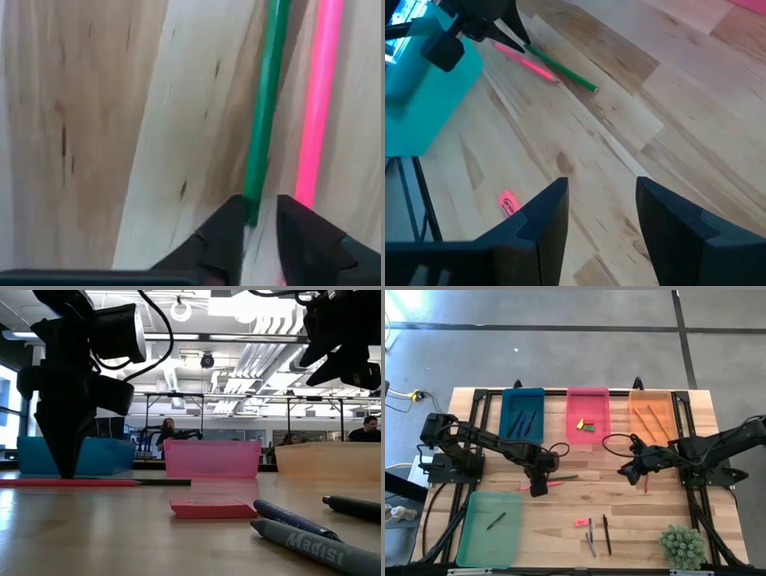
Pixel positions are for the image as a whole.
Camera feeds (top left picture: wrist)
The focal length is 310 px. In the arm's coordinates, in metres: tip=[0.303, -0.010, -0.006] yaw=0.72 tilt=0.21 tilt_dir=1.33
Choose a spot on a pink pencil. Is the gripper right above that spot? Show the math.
Pink pencil: at (318, 97)
Going straight down, the gripper lands at: (261, 206)
Offset right in the image: about 0.021 m
Offset up in the image: about 0.039 m
Image right, in the arm's axes = (cos(yaw), sin(yaw)) = (cos(0.72), sin(0.72)) = (0.752, 0.659)
Image up, in the arm's axes = (-sin(yaw), cos(yaw)) = (-0.659, 0.752)
Move = offset right * image right + offset up * image up = 0.021 * (0.752, 0.659) + 0.039 * (-0.659, 0.752) = (-0.010, 0.043) m
New position = tip + move = (0.303, -0.010) + (-0.010, 0.043) = (0.293, 0.033) m
Length of the move = sqrt((-0.010)^2 + 0.043^2) = 0.044 m
Lined up (within 0.02 m)? 0.044 >= 0.02, so no
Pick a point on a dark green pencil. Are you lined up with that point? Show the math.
Dark green pencil: at (265, 107)
Going straight down, the gripper lands at: (261, 206)
Offset right in the image: about 0.001 m
Offset up in the image: about 0.036 m
Image right, in the arm's axes = (cos(yaw), sin(yaw)) = (cos(0.72), sin(0.72)) = (0.752, 0.659)
Image up, in the arm's axes = (-sin(yaw), cos(yaw)) = (-0.659, 0.752)
Move = offset right * image right + offset up * image up = 0.001 * (0.752, 0.659) + 0.036 * (-0.659, 0.752) = (-0.023, 0.028) m
New position = tip + move = (0.303, -0.010) + (-0.023, 0.028) = (0.280, 0.018) m
Length of the move = sqrt((-0.023)^2 + 0.028^2) = 0.036 m
Lined up (within 0.02 m)? 0.036 >= 0.02, so no
